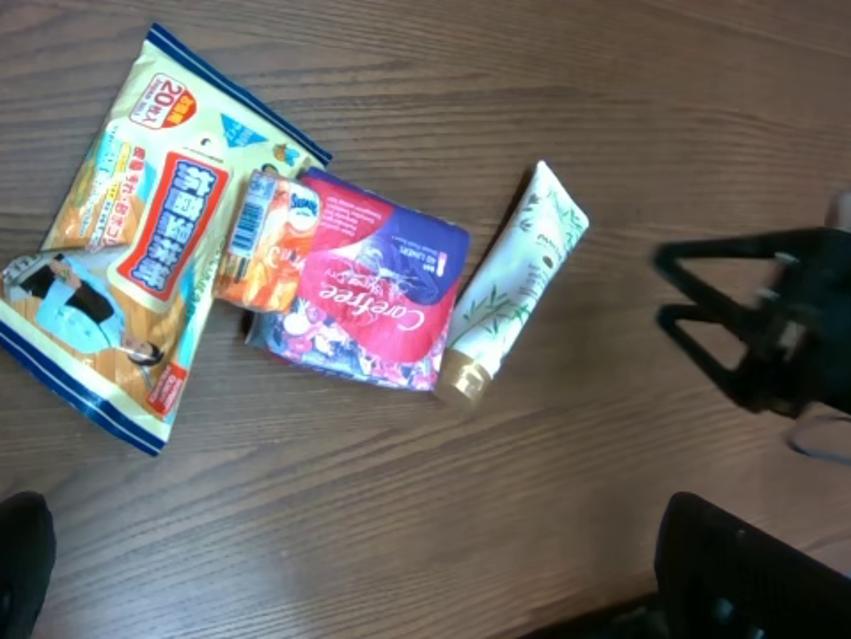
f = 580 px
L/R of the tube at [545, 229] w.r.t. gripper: Right
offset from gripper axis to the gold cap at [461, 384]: Right 8.5 centimetres; down 15.3 centimetres
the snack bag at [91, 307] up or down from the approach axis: Down
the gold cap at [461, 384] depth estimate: 41.8 centimetres
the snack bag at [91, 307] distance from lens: 31.8 centimetres
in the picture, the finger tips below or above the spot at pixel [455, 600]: Above
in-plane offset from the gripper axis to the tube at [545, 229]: Right 16.3 centimetres; down 6.7 centimetres
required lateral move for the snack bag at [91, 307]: Left
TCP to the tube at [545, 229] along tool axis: 38.2 centimetres
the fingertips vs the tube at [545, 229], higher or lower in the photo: Lower
